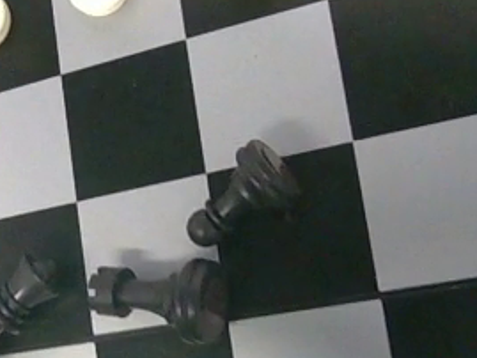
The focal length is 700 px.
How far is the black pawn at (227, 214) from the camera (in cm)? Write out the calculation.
True size ≈ 2.4 cm
Endpoints: (198, 244), (281, 161)
Apparent size = √((281 - 198)² + (244 - 161)²) = 117 px
Depth = focal length × true size / apparent size = 700 × 2.4 / 117 = 14.4 cm
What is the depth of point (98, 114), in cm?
16.3
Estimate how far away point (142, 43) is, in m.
0.160
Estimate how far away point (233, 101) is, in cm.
15.2
